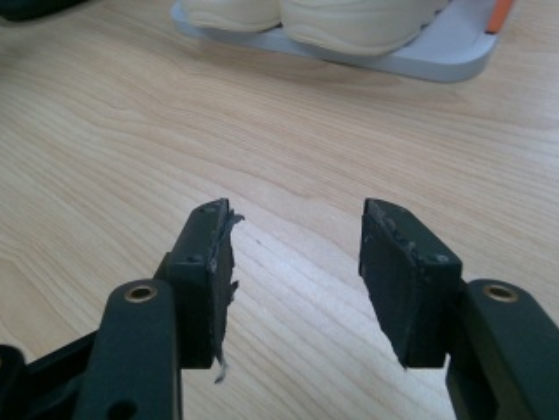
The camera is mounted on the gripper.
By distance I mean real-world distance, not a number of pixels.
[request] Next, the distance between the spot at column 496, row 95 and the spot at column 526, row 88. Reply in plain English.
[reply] They're about 1.5cm apart.
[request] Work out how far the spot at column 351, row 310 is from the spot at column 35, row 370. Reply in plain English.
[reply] Somewhere around 12.2cm.
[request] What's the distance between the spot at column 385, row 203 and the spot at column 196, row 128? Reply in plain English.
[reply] The distance is about 16.8cm.
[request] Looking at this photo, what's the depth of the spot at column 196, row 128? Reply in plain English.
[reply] The spot at column 196, row 128 sits about 23.9cm away.
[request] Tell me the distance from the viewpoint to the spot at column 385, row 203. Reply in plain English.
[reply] Looks like 10.0cm.
